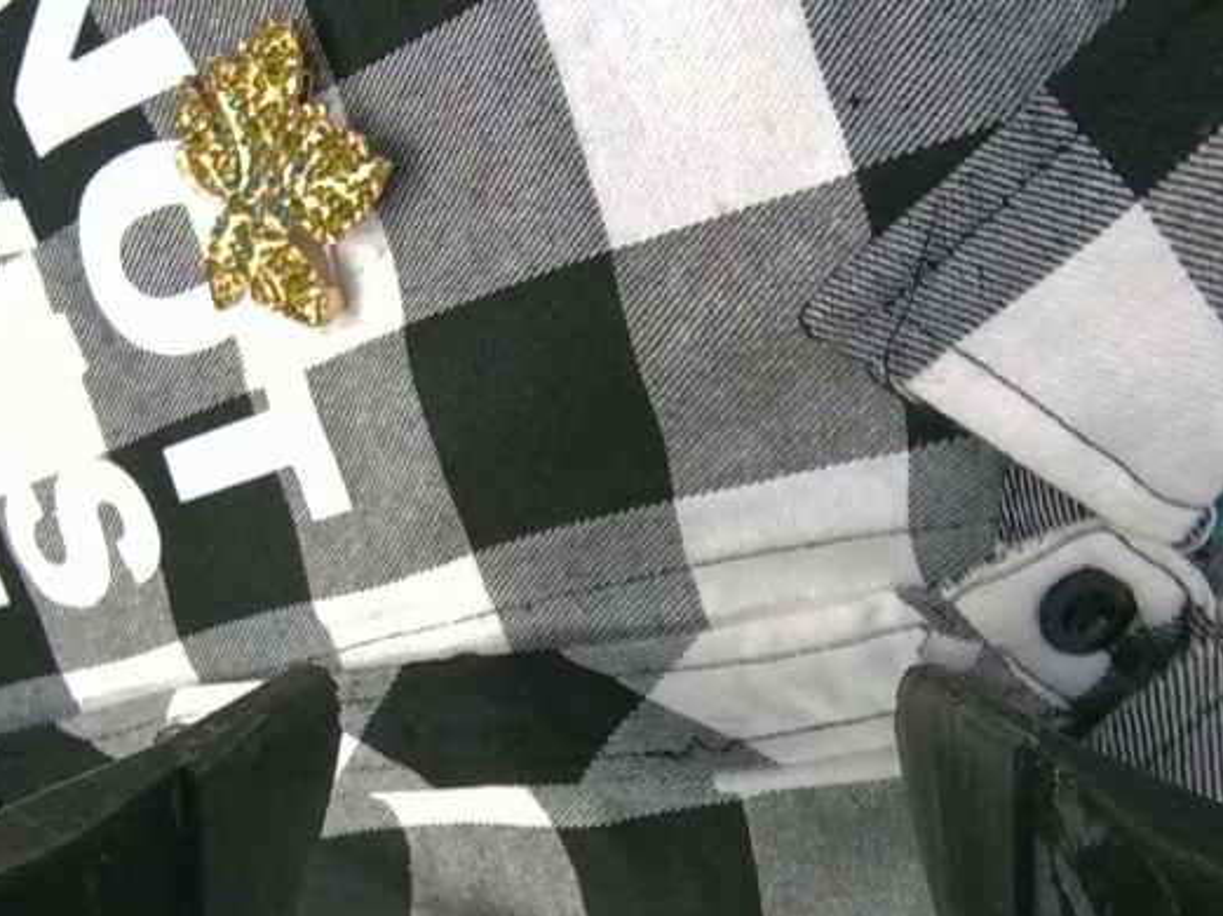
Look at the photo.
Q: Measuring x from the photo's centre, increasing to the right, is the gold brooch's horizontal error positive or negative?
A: negative
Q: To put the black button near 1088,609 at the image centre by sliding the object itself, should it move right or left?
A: left
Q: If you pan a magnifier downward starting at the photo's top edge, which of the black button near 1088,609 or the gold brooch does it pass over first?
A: the gold brooch
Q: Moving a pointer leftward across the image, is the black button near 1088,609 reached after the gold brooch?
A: no
